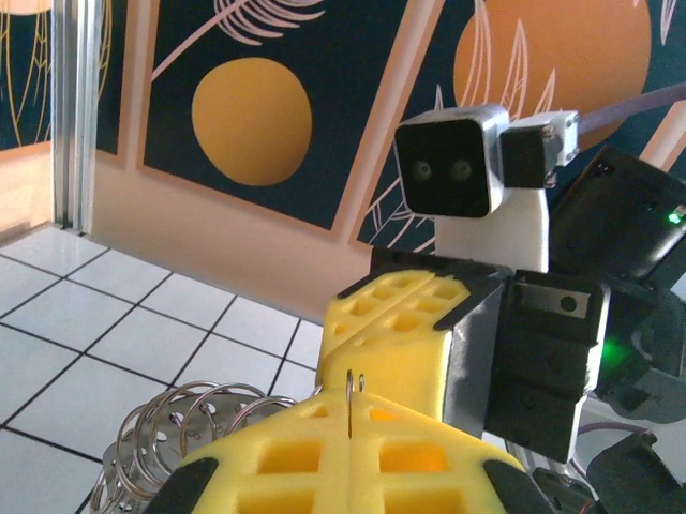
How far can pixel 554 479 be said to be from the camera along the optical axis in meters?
0.45

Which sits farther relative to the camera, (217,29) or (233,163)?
(233,163)

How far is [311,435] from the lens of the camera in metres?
0.07

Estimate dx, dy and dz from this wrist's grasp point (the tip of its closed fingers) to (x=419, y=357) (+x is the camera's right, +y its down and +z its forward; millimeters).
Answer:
(22, -5, 32)

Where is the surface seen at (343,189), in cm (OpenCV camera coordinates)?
(0.4, -10.3, 62.3)

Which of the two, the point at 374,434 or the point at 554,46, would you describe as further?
the point at 554,46

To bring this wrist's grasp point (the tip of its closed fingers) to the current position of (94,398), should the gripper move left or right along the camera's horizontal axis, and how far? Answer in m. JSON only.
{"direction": "left", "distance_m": 0.240}

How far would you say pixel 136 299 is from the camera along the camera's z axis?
0.55m

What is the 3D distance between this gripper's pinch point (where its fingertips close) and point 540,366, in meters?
0.10

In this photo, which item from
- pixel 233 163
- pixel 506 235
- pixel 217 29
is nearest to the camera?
pixel 506 235

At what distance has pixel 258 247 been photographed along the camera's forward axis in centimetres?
68.0

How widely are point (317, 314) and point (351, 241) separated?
0.15m

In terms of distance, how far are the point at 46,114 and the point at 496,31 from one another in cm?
61.0

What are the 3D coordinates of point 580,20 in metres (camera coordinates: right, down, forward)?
(0.281, -0.280, 0.493)

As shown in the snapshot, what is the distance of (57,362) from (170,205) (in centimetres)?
31.1

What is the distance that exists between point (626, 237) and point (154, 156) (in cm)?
62.7

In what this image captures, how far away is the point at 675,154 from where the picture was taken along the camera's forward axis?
21.24 inches

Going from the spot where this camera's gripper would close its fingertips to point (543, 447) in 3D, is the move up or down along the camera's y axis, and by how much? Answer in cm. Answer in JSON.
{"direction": "down", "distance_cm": 3.6}

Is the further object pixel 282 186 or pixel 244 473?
pixel 282 186

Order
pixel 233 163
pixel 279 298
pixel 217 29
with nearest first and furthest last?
pixel 217 29
pixel 233 163
pixel 279 298

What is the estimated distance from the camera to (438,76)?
1.774ft

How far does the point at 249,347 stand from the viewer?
53.9 cm

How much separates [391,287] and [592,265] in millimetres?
120

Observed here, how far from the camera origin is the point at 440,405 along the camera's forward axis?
12.8cm

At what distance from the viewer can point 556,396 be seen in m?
0.16

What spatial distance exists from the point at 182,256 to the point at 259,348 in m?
0.26

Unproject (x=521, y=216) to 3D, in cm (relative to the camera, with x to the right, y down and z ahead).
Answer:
(7.6, -1.8, 17.8)
